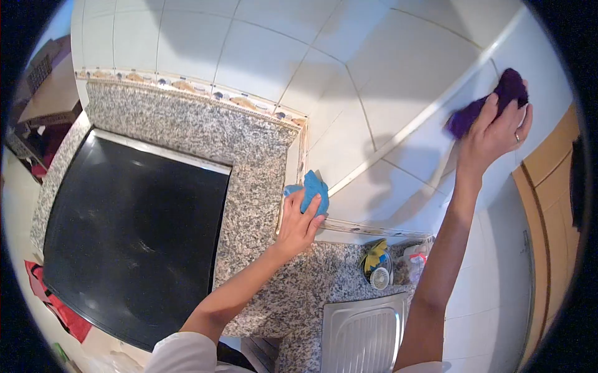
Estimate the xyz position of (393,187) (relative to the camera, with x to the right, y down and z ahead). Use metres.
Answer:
(0.170, 0.007, 0.295)

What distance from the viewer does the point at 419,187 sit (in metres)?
0.291

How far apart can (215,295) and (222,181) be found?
34.9 centimetres

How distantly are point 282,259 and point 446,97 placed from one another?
1.222ft

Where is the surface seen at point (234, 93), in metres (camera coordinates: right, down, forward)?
(-0.173, -0.262, 0.490)

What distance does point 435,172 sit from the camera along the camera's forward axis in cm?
24.9

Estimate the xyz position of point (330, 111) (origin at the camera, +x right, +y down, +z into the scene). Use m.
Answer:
(0.098, -0.190, 0.474)

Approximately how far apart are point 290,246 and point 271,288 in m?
0.185

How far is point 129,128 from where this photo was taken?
445mm

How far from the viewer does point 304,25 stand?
33.0 cm

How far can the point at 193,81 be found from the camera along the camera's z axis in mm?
444

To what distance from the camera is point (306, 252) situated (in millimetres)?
540

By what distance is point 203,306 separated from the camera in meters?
0.266

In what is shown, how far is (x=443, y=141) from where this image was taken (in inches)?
7.45

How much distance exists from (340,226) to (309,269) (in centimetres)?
17.3

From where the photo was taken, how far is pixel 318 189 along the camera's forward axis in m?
0.330
